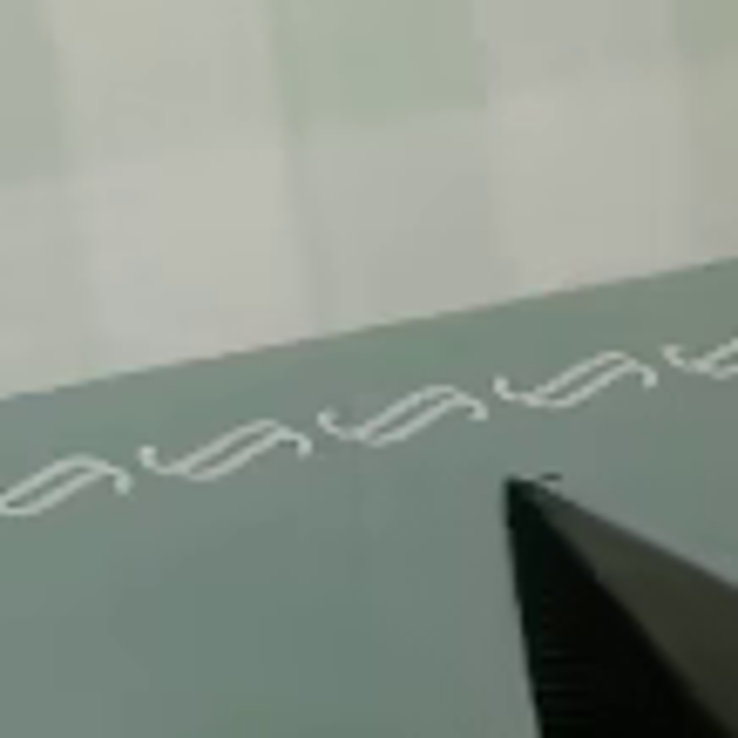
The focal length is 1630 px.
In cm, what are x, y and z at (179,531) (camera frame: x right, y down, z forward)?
(-3.6, 3.1, 31.0)

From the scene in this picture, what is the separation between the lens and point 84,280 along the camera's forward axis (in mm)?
297

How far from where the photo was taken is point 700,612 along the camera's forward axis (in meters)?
0.098

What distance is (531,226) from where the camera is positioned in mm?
317

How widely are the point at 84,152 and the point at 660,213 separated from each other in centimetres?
11.3

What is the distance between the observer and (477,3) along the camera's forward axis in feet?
1.000

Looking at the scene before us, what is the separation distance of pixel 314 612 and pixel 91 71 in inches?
4.45

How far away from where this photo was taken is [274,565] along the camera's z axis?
316 mm

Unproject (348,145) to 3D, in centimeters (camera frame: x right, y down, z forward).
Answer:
(-0.4, -4.2, 30.4)

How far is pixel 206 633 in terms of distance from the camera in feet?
1.033

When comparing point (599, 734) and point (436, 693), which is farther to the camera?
point (436, 693)

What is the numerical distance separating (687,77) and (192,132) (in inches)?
3.82

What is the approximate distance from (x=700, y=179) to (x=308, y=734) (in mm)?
133

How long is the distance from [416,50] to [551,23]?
0.027 meters

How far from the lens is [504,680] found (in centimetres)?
33.3

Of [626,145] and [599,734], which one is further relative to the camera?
[626,145]

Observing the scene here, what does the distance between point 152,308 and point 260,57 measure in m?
0.051

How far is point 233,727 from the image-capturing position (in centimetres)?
32.0

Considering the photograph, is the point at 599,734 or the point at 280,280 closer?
the point at 599,734

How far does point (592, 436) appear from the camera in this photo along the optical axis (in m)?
0.328

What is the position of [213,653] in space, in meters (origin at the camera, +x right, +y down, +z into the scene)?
(-0.030, 0.055, 0.316)
